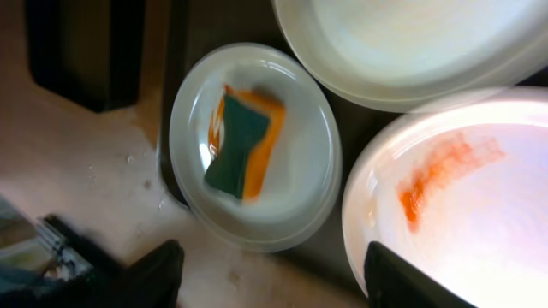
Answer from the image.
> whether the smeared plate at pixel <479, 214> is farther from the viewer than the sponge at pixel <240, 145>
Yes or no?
No
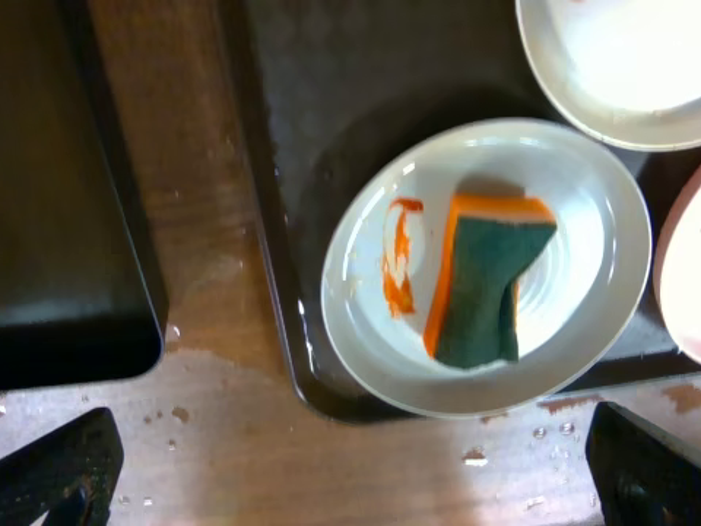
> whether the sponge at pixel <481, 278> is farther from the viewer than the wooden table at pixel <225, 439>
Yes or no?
No
